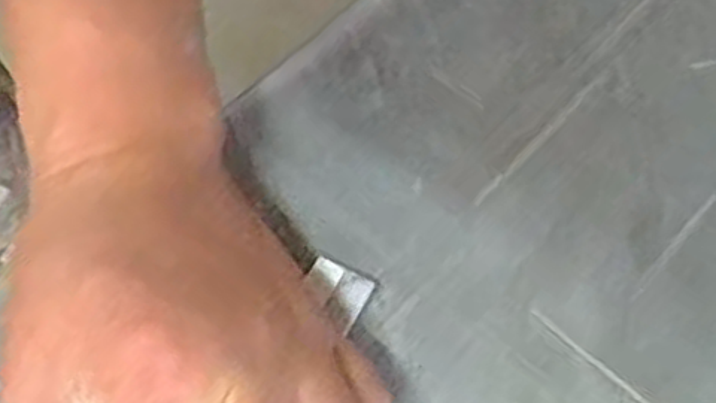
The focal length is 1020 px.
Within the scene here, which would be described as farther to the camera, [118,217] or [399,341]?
[399,341]

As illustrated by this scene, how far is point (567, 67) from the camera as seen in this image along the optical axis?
1.303ft

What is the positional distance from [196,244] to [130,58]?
59 millimetres

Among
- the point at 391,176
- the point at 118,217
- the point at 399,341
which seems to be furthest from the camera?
the point at 391,176

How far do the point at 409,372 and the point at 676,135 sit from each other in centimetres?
13.9

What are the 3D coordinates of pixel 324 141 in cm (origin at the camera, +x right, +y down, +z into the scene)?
(-1.2, -2.3, 38.2)

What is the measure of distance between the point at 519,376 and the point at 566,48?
0.14 metres

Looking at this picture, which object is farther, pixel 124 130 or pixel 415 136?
pixel 415 136

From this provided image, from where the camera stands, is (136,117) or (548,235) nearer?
(136,117)

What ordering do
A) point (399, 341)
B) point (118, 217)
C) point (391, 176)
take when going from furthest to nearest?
1. point (391, 176)
2. point (399, 341)
3. point (118, 217)

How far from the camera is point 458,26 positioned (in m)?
0.41

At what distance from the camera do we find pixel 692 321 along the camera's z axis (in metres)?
0.34

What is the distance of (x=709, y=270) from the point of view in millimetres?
349

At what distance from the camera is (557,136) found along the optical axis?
1.258 feet

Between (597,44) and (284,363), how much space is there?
0.20 m

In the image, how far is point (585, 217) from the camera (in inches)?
14.34

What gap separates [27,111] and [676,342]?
0.22 meters

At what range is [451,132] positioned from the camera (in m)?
0.39

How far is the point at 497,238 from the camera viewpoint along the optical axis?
1.184ft

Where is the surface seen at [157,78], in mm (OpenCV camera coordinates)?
(-60, -37, 307)

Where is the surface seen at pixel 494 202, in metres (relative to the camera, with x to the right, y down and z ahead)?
(0.050, 0.000, 0.371)

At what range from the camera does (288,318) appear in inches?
11.51

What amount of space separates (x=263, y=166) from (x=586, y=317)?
12.8 centimetres
